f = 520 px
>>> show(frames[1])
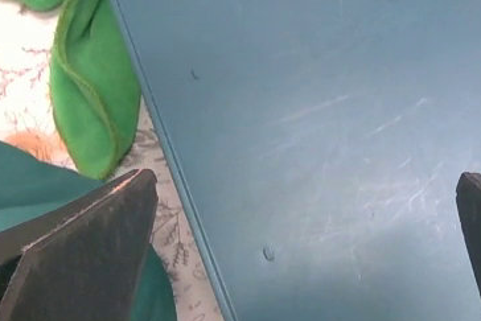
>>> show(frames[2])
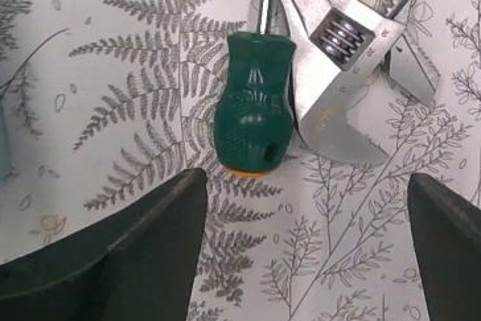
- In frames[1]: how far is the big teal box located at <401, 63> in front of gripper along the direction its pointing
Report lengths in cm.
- about 7.7 centimeters
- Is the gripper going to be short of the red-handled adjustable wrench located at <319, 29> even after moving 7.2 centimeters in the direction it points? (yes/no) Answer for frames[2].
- yes
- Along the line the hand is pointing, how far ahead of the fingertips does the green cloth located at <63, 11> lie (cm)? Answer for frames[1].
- about 19.8 centimeters
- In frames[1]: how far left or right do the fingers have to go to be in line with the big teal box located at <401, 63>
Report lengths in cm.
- right 3.9 centimeters
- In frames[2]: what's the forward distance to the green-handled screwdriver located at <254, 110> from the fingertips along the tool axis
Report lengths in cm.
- about 5.6 centimeters
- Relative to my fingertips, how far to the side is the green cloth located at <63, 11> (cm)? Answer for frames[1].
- left 16.7 centimeters
